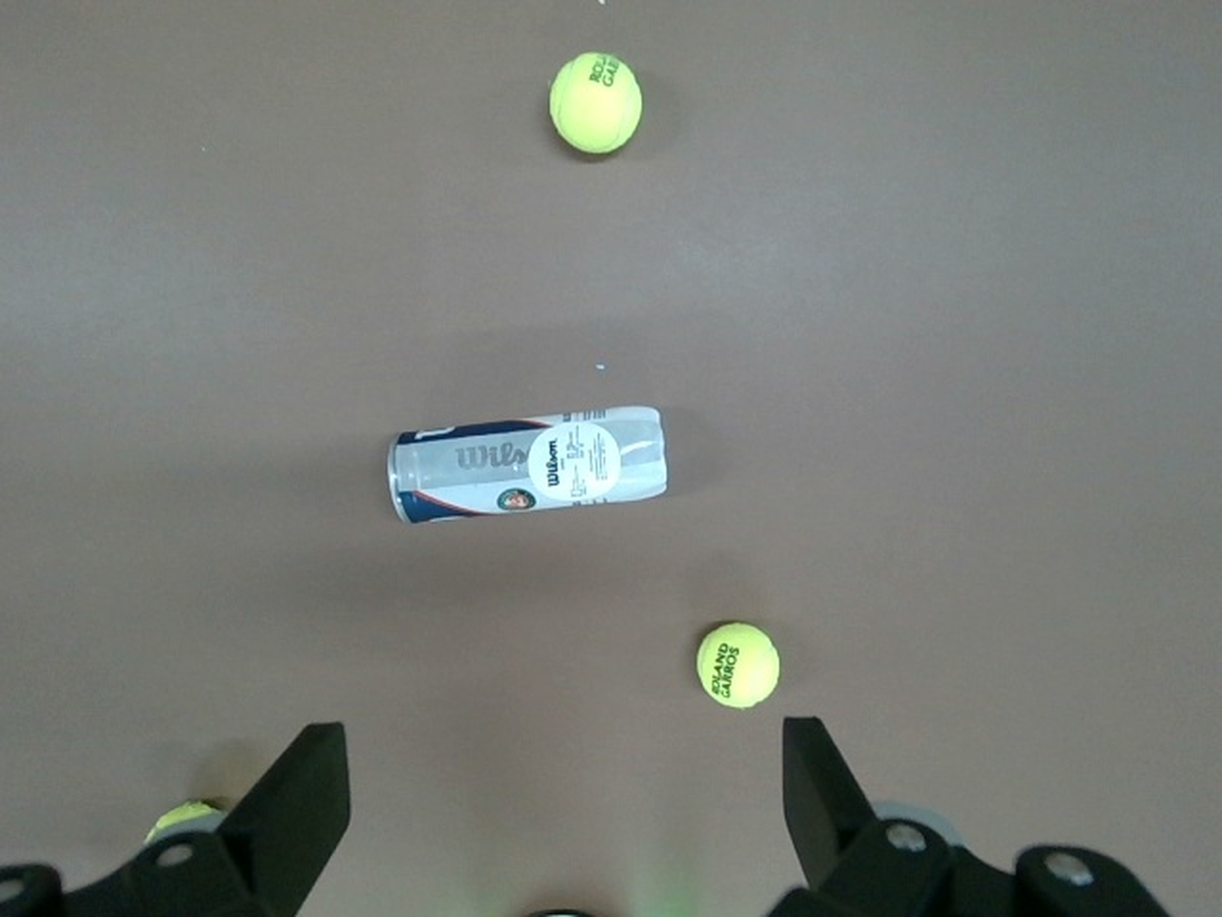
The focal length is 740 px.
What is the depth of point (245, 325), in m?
0.615
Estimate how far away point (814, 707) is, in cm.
66.5
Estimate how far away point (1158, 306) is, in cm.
60.0
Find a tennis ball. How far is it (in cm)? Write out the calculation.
Position in the image: (596, 94)
Edges: (550, 103), (640, 103)
Apparent size = 640 - 550 = 90 px
True size ≈ 6.6 cm
Distance from the camera = focal length · true size / apparent size = 740 · 6.6 / 90 = 54.3 cm
